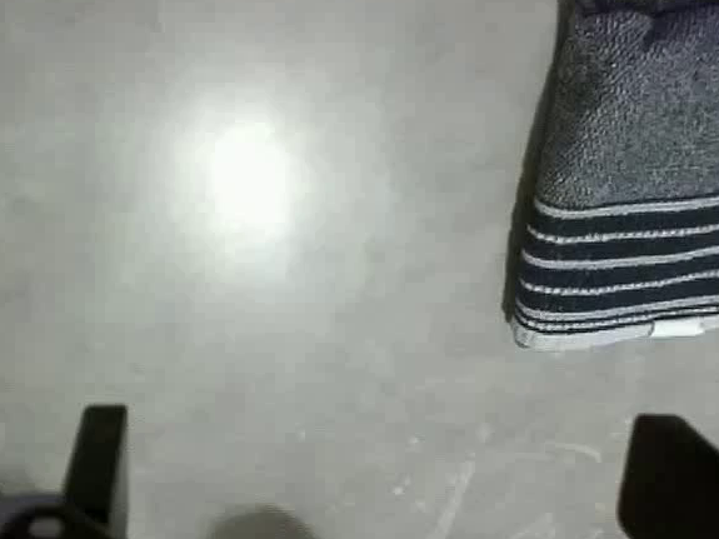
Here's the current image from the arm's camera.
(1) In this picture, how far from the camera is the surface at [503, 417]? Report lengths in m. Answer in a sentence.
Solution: The z-distance from the camera to the surface at [503, 417] is 0.764 metres.
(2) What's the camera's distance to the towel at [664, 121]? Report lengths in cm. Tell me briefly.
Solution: The towel at [664, 121] sits 60.1 centimetres from the camera.
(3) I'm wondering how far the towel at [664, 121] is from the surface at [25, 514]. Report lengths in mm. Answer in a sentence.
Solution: The 3D distance between the surface at [25, 514] and the towel at [664, 121] comes to 553 millimetres.
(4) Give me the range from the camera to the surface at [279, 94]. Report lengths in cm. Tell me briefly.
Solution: The depth of the surface at [279, 94] is 57.2 centimetres.
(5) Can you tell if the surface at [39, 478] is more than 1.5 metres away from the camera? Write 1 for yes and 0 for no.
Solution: 0
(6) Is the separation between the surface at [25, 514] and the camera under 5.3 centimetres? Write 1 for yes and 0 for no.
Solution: 0
